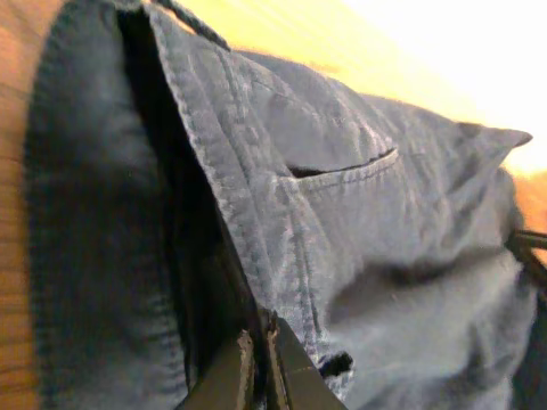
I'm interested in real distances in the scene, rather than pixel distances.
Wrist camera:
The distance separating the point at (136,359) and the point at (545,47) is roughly 47.1 centimeters.
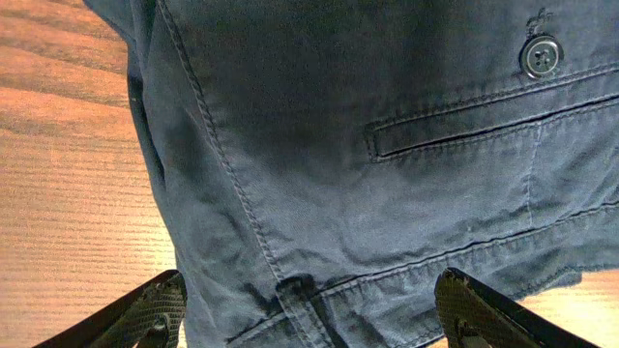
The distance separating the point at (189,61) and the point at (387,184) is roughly 9.6 centimeters.
